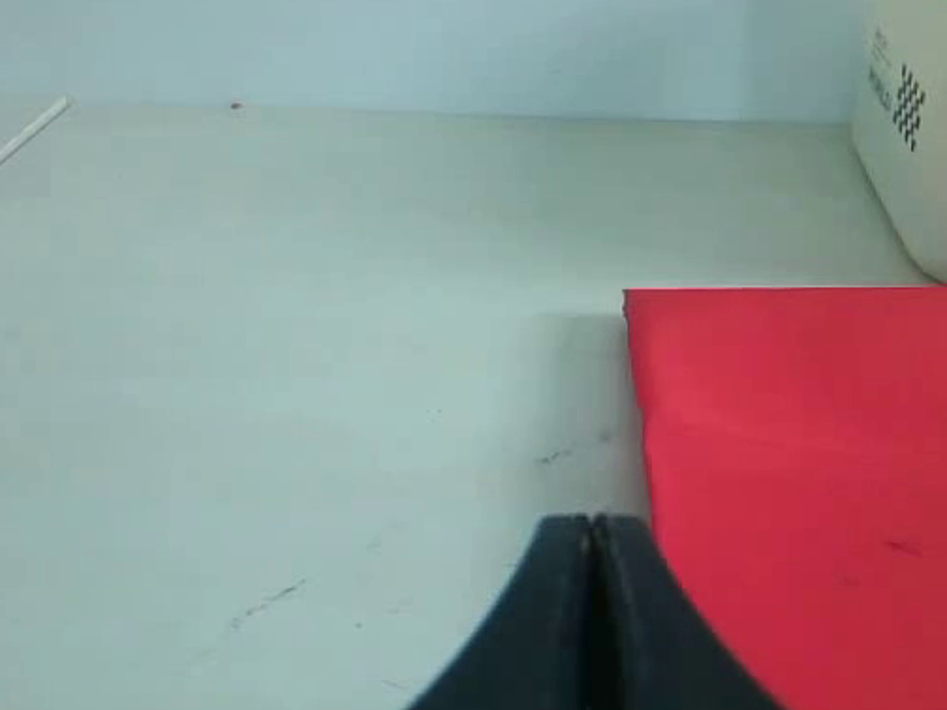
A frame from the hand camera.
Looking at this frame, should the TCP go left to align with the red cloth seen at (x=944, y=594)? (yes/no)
No.
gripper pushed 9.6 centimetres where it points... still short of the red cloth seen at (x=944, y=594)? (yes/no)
Yes.
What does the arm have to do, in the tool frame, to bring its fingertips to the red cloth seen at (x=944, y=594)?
12.0 centimetres right, 12.3 centimetres down, 16.8 centimetres forward.
